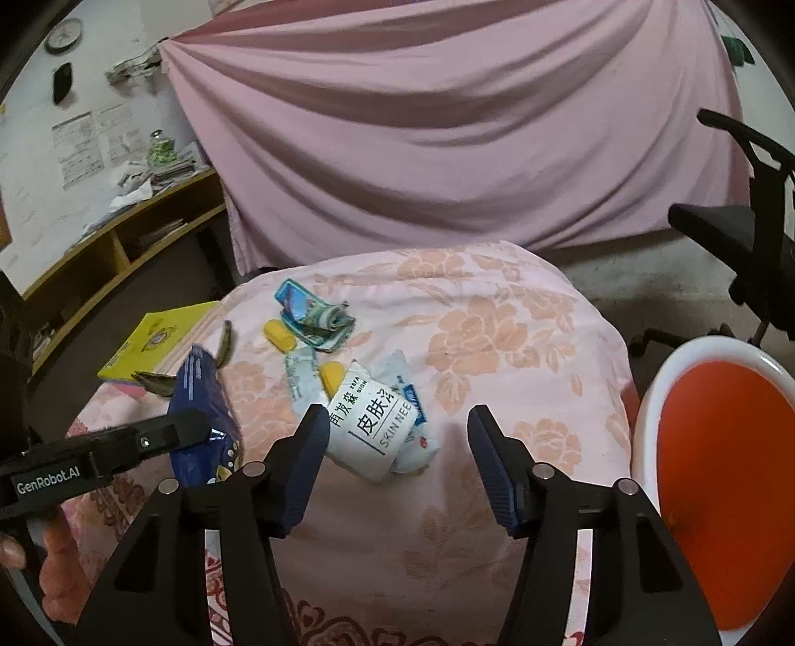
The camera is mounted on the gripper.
[request] Is the white printed wrapper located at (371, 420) too wide to be grasped by fingers that can open only to 70 mm? Return a boolean.
[reply] false
[request] which direction in depth does the yellow-green book travel to get to the white printed wrapper: farther from the camera or closer to it?
[reply] closer
[request] hey, in this photo is the white printed wrapper on the left or right side of the yellow-green book?
[reply] right
[request] If the yellow-green book were pushed to the pink floral cloth located at (407, 559), would it move closer to the viewer or farther from the viewer?
[reply] closer
[request] State whether the pink floral cloth located at (407, 559) lies to the right or left of the yellow-green book as seen in the image.
[reply] right
[request] Quick one: in the image, is the white printed wrapper down or up from the pink floral cloth located at (407, 559)?
[reply] up
[request] To place the pink floral cloth located at (407, 559) at the yellow-green book, would a person move it down or up in the picture?
[reply] up
